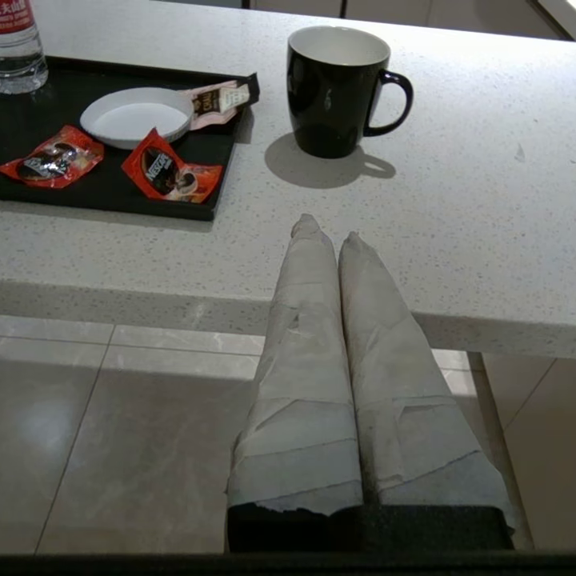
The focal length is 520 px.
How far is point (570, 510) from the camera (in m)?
0.883
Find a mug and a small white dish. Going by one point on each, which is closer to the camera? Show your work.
Mug: at (338, 74), depth ≈ 39.7 cm
Small white dish: at (131, 110), depth ≈ 46.0 cm
Compare the depths: 39.7 < 46.0
Closer: mug
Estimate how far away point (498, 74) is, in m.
0.609
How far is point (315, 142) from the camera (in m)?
0.445
